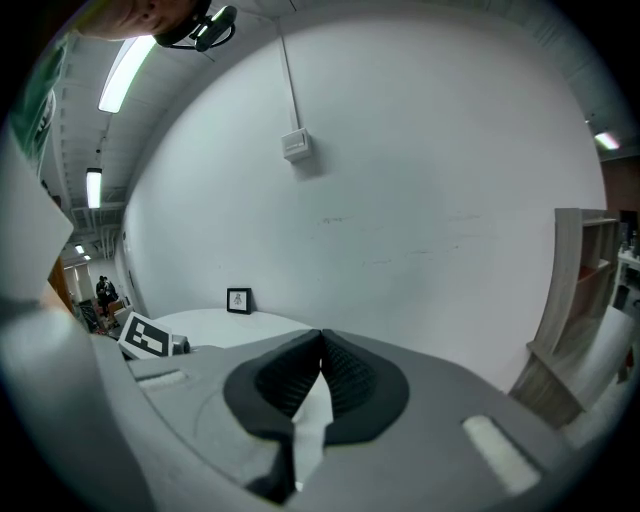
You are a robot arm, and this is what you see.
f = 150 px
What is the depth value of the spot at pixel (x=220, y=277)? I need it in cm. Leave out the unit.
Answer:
67.1
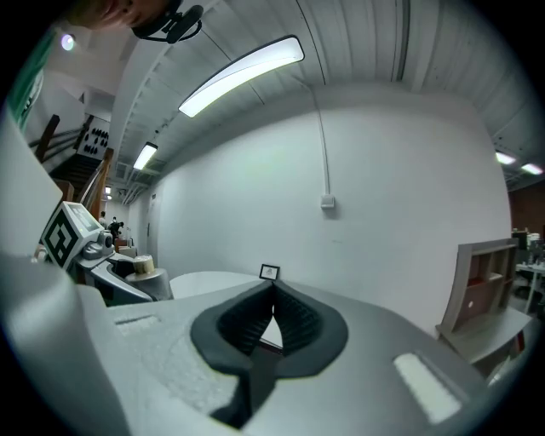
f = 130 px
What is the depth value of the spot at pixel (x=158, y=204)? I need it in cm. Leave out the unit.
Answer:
215.5
